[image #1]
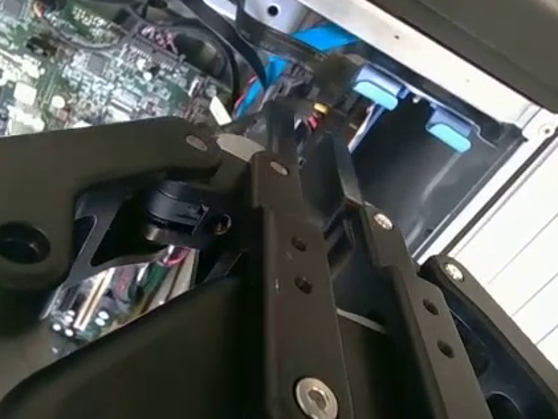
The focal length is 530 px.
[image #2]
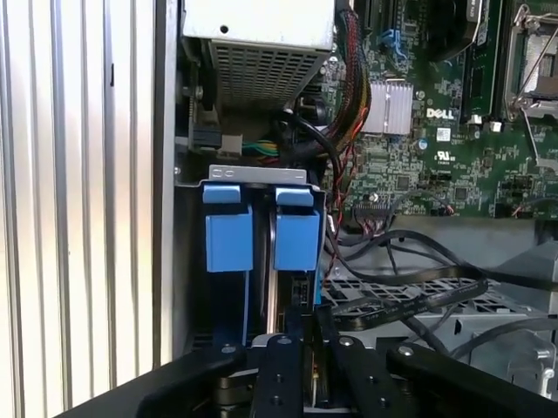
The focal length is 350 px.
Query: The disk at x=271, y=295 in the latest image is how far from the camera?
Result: approximately 0.17 meters
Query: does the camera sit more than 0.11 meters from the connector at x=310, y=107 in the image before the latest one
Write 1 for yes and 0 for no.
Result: 1
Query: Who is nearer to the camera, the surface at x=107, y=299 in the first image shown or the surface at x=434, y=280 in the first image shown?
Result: the surface at x=434, y=280 in the first image shown
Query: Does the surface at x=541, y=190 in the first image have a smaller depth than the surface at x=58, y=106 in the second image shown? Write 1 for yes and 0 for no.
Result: 0
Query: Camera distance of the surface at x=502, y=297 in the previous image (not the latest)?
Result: approximately 0.43 meters
